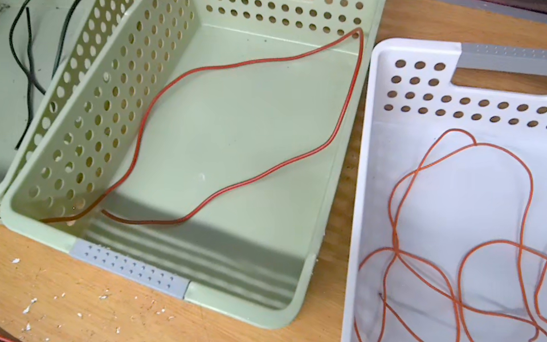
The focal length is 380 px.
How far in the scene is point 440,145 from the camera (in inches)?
13.32

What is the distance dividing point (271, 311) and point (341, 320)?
0.312 feet

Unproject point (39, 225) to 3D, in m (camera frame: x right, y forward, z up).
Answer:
(-0.150, 0.240, -0.033)

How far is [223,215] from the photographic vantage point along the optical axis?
32.4cm

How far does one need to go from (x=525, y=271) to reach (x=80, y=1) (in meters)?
0.524

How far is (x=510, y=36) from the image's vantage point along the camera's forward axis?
403 millimetres

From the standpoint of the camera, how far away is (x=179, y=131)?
36.8cm

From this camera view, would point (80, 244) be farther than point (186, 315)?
No

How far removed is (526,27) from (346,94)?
8.29 inches

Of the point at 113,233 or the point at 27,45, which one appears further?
the point at 27,45

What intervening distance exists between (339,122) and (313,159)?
0.042 meters

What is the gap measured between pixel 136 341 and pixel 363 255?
18.4 cm

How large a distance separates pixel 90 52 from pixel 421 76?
288 mm

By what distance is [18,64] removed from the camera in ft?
1.397

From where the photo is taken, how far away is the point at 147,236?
1.046ft

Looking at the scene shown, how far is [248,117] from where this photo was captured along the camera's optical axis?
1.218 ft

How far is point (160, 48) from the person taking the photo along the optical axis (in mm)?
379

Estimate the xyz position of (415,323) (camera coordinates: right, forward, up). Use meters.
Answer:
(0.102, 0.274, -0.103)

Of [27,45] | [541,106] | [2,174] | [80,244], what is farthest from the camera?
[27,45]

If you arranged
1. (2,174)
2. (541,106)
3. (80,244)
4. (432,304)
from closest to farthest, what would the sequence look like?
1. (80,244)
2. (432,304)
3. (541,106)
4. (2,174)

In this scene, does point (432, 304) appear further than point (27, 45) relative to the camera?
No

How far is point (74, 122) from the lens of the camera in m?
0.293

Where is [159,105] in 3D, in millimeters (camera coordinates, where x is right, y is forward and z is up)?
(-115, 385, 61)
